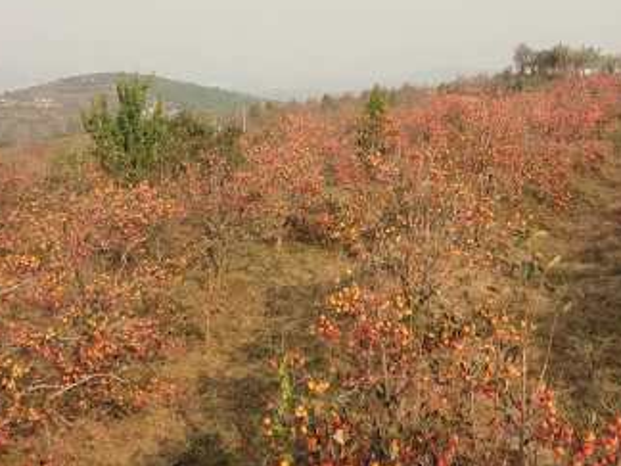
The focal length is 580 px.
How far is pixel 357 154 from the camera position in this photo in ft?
103

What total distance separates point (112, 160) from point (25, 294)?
521 inches

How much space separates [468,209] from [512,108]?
2150cm

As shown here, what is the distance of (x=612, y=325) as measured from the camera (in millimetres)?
16504

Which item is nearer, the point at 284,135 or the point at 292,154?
the point at 292,154

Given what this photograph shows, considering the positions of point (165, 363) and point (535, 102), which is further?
point (535, 102)

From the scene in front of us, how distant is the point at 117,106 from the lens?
27.1 metres

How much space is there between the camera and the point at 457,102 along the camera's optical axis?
39392mm

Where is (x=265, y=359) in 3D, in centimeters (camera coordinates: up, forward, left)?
(-361, 1714, 125)

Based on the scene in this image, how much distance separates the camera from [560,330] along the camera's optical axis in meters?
16.6

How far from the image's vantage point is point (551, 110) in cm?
3713

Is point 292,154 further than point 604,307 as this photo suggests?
Yes

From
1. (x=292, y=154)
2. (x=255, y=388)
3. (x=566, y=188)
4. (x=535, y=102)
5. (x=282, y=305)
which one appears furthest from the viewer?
(x=535, y=102)

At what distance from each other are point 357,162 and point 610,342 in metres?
15.3

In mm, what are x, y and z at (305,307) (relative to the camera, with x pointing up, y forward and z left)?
(-2442, 19535, 105)

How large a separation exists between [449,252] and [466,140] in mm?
15867

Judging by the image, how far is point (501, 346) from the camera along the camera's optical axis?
1136 centimetres

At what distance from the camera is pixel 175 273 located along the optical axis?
2161 centimetres

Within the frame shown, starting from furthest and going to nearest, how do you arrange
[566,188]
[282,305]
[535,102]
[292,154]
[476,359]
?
[535,102]
[566,188]
[292,154]
[282,305]
[476,359]

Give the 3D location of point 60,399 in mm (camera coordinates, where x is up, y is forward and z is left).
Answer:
(-3644, 13527, 5483)

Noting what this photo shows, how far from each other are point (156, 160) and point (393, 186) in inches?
451

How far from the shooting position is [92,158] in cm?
2640

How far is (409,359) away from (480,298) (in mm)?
10462
